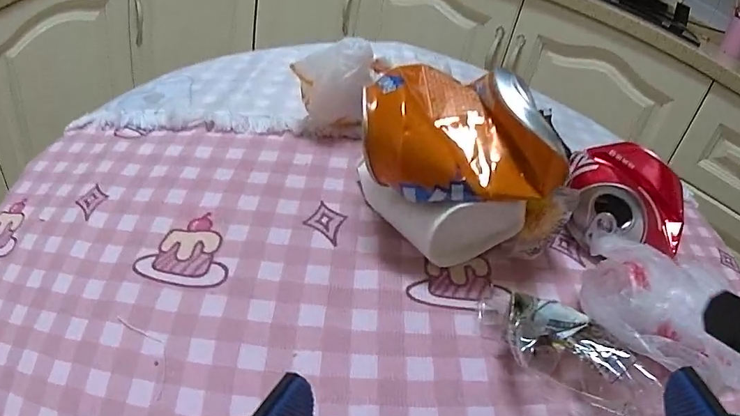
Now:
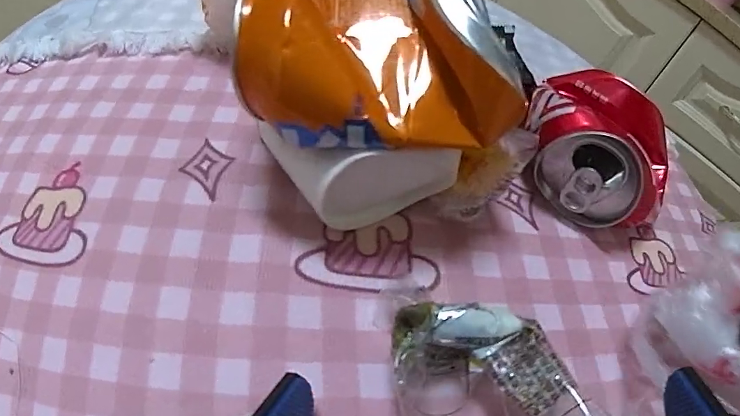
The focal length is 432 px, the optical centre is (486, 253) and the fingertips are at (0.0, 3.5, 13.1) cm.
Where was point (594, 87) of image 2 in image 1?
[618, 152]
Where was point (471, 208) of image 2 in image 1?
[534, 248]
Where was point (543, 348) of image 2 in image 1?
[602, 339]
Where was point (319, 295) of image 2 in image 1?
[426, 311]
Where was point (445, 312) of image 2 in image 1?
[541, 301]
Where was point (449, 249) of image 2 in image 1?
[519, 281]
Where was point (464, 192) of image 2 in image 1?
[528, 237]
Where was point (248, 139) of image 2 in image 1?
[355, 202]
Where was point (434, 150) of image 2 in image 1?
[510, 201]
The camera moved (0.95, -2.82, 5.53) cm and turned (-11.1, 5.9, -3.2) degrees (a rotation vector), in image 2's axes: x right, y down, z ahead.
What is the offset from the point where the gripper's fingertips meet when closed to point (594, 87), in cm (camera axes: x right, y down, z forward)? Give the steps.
Same point in image 1: (618, 152)
Lens distortion: too large to triangulate
Depth by eye ≈ 23.2 cm
Right of the camera ≈ 6.3 cm
Down from the camera ≈ -9.7 cm
Offset = (right, down, depth) − fingertips = (6.3, -9.7, 23.2) − (0.0, 3.5, 13.1) = (6.3, -13.2, 10.1) cm
Between the fingers? no
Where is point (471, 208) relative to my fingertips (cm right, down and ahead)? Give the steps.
Same point in image 1: (534, 248)
Lens distortion: small
With the camera's turn undone = (534, 248) rotated by (11.1, -5.9, 3.2) degrees = (492, 165)
Shift in y = 165 − 208 = -43 px
Pixels from centre = 165 − 253 = -88 px
Depth = (focal length × move down − pixels from centre × move ahead) / shift = (432 × (-2.82) − (-88) × 5.53) / (-43) = (-1218.24 − (-486.64)) / (-43) = -731.6 / (-43) = 17.0 cm
Right of the camera = (x − centre x) × depth / focal length = (471 − 486) × 17.0 / 432 = -0.6 cm
Down from the camera = (y − centre y) × depth / focal length = (208 − 253) × 17.0 / 432 = -1.8 cm
Offset = (right, down, depth) − fingertips = (-0.6, -1.8, 17.0) − (0.0, 3.5, 13.1) = (-0.6, -5.3, 3.9) cm
Between the fingers? no
